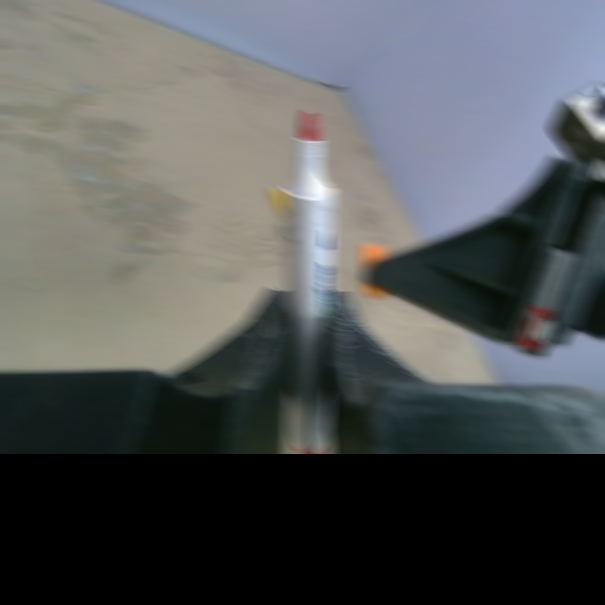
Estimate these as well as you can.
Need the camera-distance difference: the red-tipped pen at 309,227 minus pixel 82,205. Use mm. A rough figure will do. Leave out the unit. -233
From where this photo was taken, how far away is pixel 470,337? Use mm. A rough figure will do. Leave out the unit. 700
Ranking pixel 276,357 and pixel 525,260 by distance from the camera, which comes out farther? pixel 525,260
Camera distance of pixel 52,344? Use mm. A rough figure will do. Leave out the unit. 274
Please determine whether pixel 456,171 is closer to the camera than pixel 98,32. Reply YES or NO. NO
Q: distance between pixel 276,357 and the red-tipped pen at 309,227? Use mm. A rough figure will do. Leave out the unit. 34
